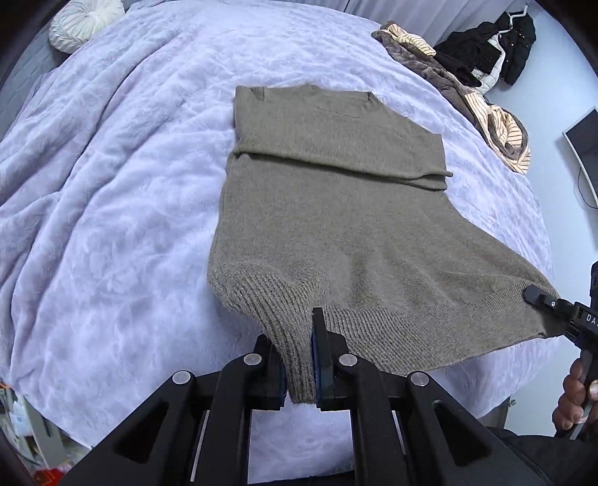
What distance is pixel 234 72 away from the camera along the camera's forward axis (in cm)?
37.5

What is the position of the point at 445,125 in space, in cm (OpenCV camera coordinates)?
(38.6, -34.6, 45.7)

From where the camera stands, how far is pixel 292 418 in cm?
21.1

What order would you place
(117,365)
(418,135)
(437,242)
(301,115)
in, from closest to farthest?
1. (117,365)
2. (437,242)
3. (301,115)
4. (418,135)

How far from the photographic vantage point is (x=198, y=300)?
9.51 inches

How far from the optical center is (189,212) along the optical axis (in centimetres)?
27.0

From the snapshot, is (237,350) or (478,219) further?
(478,219)

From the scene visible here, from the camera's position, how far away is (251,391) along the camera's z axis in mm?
65

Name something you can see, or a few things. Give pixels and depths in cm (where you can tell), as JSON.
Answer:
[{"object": "round white cushion", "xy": [86, 22]}, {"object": "lilac blanket", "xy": [111, 186], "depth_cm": 24.8}]

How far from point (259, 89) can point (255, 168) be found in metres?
0.200

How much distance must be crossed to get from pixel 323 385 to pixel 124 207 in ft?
1.075

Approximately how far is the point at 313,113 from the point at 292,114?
0.040 m

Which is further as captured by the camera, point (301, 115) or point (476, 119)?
point (476, 119)

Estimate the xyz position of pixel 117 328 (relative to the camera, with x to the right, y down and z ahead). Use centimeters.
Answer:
(-22.2, 8.9, 20.4)

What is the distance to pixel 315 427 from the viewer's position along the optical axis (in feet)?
0.687

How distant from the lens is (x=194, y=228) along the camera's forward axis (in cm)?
26.6

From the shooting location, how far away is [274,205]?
0.296m

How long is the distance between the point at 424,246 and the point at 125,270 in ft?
1.328
